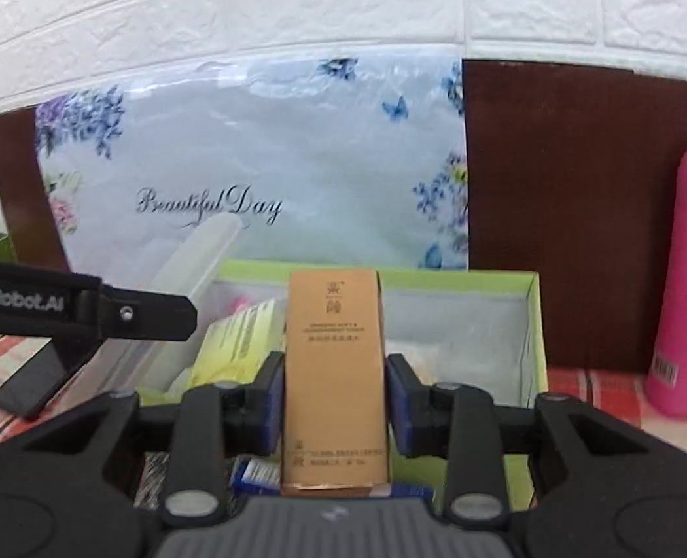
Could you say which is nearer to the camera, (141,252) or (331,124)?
(331,124)

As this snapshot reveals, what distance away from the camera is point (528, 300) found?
334mm

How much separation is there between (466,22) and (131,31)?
1.053ft

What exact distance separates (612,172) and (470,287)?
0.444ft

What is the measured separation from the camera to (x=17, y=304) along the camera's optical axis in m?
0.102

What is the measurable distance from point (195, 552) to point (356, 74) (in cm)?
34.1

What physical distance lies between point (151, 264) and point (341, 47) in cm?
30.7

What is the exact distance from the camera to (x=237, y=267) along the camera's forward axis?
0.405 metres

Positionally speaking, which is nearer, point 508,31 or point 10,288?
point 10,288

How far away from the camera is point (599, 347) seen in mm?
365

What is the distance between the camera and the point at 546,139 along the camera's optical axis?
1.019 feet

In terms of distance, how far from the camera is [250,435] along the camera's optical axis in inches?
3.68

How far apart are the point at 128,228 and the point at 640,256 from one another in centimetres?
49.0

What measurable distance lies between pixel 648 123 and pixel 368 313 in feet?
0.887

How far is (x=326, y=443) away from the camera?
0.118 m

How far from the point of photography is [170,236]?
1.554ft

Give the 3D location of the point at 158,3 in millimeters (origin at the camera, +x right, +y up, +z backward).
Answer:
(-175, 257, -381)

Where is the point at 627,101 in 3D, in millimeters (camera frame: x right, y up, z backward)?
(196, 118, -276)

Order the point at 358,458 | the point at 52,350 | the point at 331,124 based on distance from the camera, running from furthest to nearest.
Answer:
the point at 52,350, the point at 331,124, the point at 358,458

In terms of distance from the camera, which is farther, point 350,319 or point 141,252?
point 141,252

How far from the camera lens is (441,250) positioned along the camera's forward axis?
1.234 feet

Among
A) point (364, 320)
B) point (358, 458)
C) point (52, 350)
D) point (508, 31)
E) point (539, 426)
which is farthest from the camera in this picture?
point (52, 350)

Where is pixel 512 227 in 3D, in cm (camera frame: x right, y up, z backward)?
(12.7, 3.7, -34.8)
